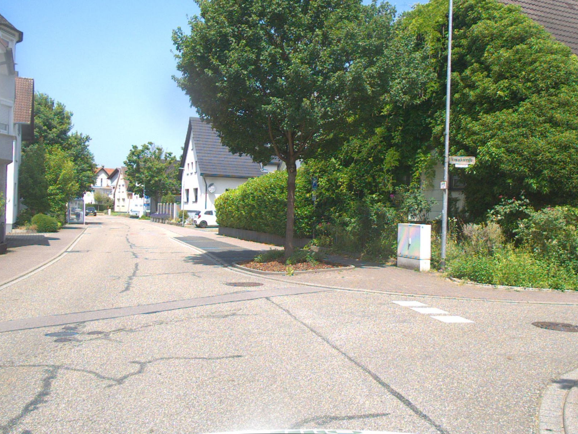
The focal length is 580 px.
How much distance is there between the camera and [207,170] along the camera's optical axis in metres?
51.4

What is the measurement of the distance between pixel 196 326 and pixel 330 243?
51.2ft

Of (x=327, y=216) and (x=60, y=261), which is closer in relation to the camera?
(x=60, y=261)

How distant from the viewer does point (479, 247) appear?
13957 mm

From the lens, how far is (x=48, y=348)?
6.52 metres

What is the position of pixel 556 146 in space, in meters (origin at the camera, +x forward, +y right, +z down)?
(13.85, 6.34, -1.59)

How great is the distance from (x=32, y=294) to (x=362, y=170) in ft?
44.7

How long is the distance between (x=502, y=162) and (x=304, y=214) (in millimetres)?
10181

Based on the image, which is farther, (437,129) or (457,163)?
(437,129)

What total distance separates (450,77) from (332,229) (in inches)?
273

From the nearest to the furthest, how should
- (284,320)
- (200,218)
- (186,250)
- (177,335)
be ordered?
(177,335) → (284,320) → (186,250) → (200,218)

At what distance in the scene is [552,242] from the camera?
13.6m

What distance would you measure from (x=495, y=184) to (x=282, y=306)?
8.53 m

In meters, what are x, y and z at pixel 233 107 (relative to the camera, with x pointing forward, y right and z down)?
(17.29, -1.65, -3.10)

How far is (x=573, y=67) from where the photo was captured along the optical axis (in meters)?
14.3

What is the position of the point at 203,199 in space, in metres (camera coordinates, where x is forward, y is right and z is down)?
(52.00, -7.64, -1.47)

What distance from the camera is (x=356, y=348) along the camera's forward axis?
21.8 feet

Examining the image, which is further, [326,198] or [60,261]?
[326,198]

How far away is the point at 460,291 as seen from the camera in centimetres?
1179

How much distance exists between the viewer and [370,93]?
13104mm

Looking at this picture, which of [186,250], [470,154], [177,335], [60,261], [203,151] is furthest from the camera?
[203,151]

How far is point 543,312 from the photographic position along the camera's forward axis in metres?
9.84

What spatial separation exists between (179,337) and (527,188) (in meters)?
10.8
